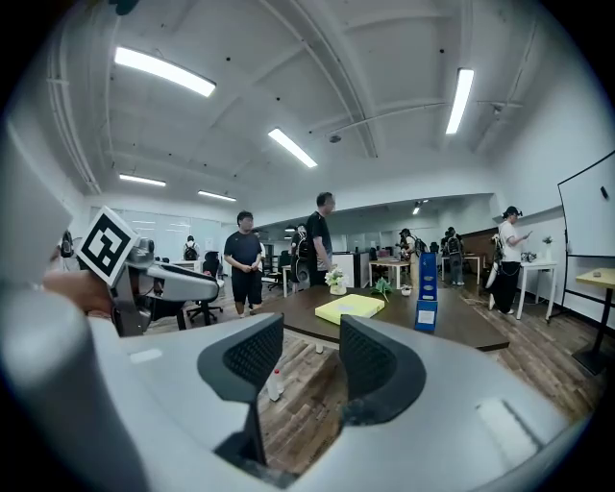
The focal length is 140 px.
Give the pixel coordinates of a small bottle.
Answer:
[278,383]

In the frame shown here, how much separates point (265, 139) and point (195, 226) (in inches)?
149.14

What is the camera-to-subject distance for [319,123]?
2.386 m

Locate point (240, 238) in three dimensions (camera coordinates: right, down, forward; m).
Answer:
(-0.951, -0.067, 1.875)

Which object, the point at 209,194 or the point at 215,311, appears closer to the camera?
the point at 215,311

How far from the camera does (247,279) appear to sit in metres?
1.878

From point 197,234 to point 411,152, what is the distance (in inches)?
268.42

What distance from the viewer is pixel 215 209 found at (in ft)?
16.029

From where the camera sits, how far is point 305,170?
4205 millimetres

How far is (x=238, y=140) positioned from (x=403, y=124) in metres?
3.505

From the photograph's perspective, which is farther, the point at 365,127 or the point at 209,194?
the point at 209,194

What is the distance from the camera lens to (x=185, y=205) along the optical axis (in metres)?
3.960

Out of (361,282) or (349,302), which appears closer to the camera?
(349,302)

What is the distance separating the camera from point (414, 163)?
2627 mm

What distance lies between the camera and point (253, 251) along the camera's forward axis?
6.338ft

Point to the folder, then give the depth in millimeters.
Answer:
[350, 307], 693 millimeters

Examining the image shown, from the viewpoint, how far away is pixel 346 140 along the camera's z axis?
2.828m

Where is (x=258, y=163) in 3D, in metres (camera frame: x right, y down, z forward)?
(-1.505, -2.311, 3.752)

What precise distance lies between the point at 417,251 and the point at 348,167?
2646mm
